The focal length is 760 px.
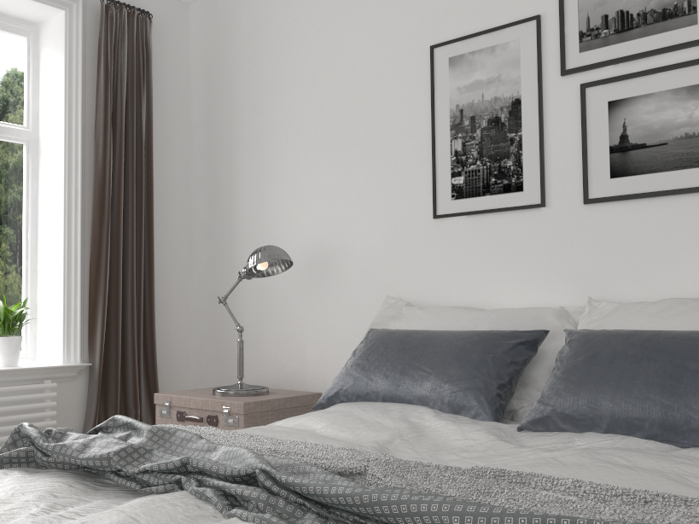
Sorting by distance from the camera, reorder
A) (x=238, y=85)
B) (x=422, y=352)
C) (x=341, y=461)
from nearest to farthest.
(x=341, y=461), (x=422, y=352), (x=238, y=85)

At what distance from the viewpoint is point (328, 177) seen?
3951 mm

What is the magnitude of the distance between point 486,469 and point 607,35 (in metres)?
2.03

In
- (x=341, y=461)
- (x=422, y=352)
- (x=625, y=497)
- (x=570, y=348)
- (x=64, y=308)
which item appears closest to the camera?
(x=625, y=497)

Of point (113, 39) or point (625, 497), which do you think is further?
point (113, 39)

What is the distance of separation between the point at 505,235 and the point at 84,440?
1993 mm

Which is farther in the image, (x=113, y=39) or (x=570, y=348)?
(x=113, y=39)

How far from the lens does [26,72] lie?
426 cm

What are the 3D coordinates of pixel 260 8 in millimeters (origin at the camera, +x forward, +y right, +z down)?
(4339, -509, -1447)

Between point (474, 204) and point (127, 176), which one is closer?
point (474, 204)

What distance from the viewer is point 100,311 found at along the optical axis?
4.04 metres

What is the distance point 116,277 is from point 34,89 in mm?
1199

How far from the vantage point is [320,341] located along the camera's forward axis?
3936 mm

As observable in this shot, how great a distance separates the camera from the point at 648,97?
2921 millimetres

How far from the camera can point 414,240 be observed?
3588 mm

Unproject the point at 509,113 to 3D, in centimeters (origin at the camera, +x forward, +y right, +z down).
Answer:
(329, 69, -64)

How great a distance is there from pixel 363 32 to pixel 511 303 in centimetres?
159

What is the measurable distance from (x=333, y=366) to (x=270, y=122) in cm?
142

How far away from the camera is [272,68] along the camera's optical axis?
425 centimetres

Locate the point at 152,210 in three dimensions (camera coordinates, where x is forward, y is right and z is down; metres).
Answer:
(4.33, -1.14, -0.30)

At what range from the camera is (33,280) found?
13.8ft

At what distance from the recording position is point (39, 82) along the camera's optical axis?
4.28m

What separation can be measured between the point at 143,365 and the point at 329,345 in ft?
3.79
